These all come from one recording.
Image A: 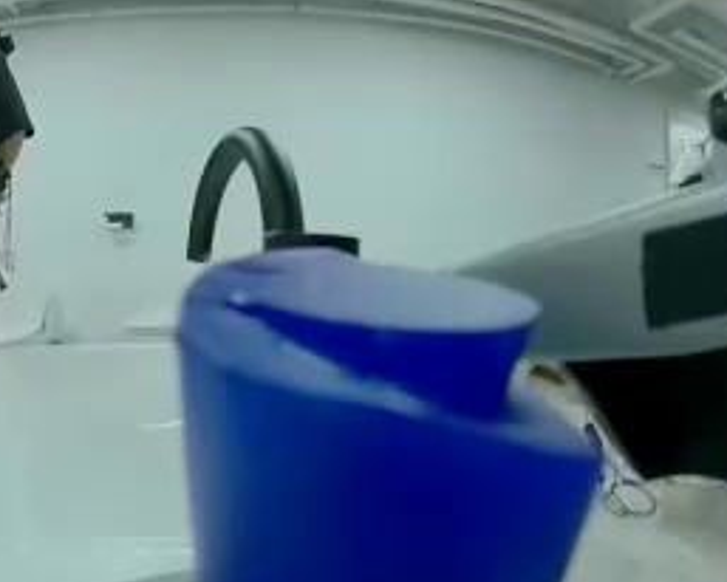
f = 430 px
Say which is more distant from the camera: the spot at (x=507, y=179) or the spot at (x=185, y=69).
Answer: spot at (x=507, y=179)
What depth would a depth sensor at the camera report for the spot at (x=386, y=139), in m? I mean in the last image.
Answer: 2.84
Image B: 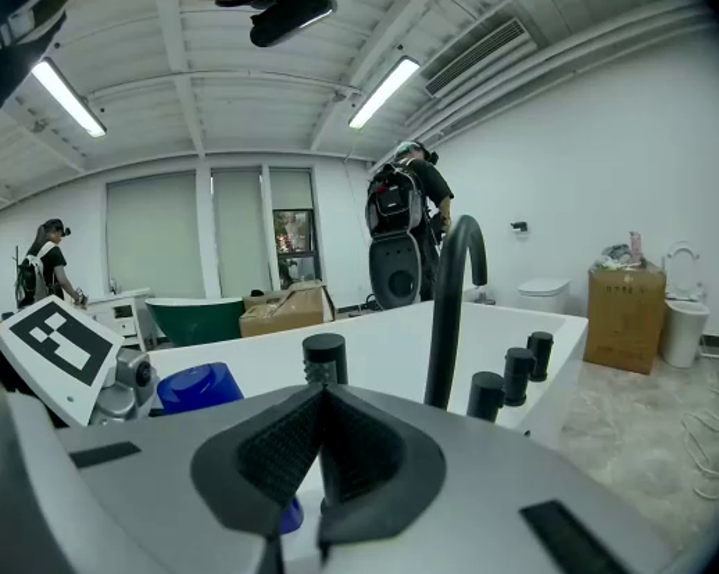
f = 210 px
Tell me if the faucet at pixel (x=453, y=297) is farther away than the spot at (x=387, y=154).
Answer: no
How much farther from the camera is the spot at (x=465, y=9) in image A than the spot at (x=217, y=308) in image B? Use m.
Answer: 0.61
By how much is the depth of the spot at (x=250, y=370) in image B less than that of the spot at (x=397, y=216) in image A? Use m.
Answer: 2.33
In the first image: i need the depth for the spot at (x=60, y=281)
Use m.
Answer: 2.31
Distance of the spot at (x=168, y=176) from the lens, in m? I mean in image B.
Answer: 2.09
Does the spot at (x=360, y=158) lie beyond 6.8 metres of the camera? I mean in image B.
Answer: no
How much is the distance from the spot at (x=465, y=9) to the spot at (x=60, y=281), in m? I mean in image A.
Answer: 3.08
